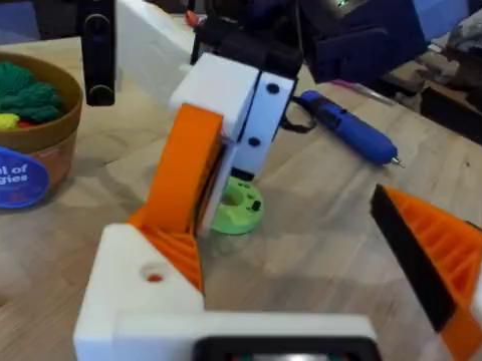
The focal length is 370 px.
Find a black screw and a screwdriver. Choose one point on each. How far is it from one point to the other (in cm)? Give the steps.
Black screw: pixel (273, 88), depth ≈ 19.7 cm
Screwdriver: pixel (358, 134), depth ≈ 61.0 cm
Offset in the image plane ≈ 22.4 cm
Depth offset = 61.0 - 19.7 = 41.3 cm
Straight-line distance = sqrt(offset in the image plane^2 + depth offset^2) = sqrt(22.4^2 + 41.3^2) = 47.0 cm
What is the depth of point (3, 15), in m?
1.437
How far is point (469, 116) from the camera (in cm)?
151.6
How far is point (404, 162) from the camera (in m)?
0.647
